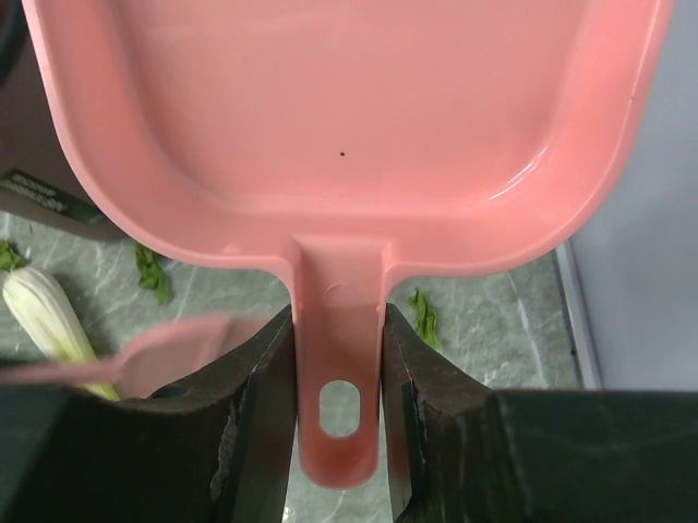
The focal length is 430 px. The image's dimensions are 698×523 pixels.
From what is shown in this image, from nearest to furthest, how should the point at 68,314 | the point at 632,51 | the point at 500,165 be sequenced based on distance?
the point at 632,51 < the point at 500,165 < the point at 68,314

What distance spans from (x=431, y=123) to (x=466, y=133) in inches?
0.44

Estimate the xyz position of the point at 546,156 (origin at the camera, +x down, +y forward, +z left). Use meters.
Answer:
(-0.031, 0.130, -0.058)

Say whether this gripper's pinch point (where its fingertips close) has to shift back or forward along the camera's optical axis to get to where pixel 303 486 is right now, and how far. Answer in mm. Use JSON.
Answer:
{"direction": "forward", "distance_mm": 267}

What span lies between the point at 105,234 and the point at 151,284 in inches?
2.99

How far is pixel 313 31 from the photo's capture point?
4.56 inches

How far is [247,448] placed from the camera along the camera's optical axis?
0.067 m

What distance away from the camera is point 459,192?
0.450ft

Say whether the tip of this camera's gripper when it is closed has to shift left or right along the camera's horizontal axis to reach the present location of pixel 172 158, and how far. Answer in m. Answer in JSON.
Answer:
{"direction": "left", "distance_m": 0.051}

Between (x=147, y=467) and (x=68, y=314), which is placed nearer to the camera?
(x=147, y=467)

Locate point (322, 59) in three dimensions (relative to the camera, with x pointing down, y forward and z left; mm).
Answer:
(-56, 119, 10)

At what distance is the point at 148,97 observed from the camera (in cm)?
12.3

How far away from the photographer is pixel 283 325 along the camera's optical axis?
0.382 feet

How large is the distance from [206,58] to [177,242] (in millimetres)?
52

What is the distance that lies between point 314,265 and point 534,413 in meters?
0.094

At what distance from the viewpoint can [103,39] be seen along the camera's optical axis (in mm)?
110

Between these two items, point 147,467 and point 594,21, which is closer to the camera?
point 147,467

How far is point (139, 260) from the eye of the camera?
486 mm

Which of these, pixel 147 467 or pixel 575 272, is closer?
pixel 147 467

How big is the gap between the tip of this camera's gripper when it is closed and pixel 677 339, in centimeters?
31.6

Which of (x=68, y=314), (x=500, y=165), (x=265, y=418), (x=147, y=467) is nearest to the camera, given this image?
(x=147, y=467)

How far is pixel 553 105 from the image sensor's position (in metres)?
0.124

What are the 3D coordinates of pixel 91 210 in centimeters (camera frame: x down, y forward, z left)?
(-4.8, 42.0, 26.3)

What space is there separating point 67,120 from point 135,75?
27mm

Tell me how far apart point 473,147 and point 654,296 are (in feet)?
1.028

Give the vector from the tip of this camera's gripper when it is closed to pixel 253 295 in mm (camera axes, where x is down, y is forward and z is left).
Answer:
(22, 321, 108)

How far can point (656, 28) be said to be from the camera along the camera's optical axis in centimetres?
9.6
